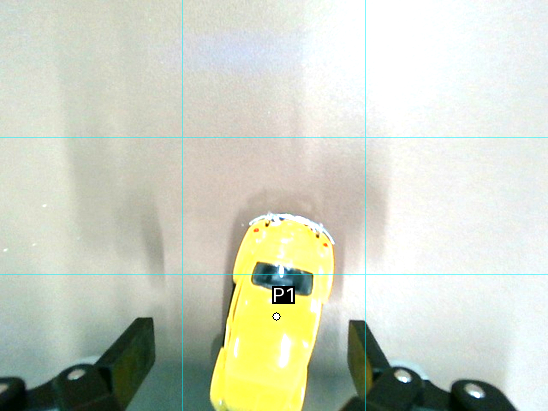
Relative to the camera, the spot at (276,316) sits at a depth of 14 centimeters.
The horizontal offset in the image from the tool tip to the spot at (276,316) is 1 centimeter right.
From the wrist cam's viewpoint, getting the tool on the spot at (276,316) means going up.
